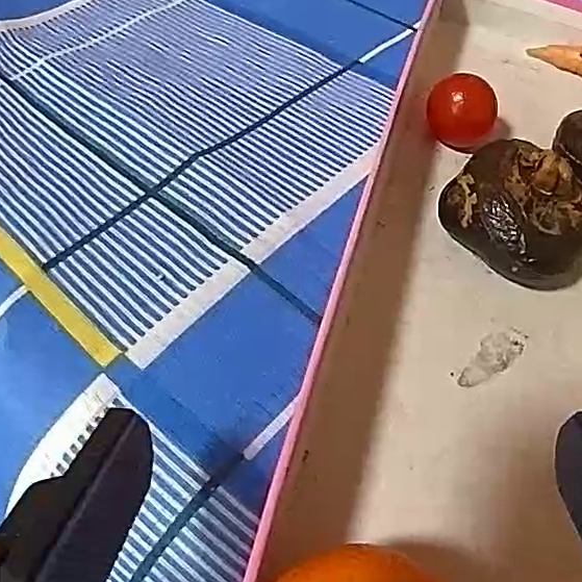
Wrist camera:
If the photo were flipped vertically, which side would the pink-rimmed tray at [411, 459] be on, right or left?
right

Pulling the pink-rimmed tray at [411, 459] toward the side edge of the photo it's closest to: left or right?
right

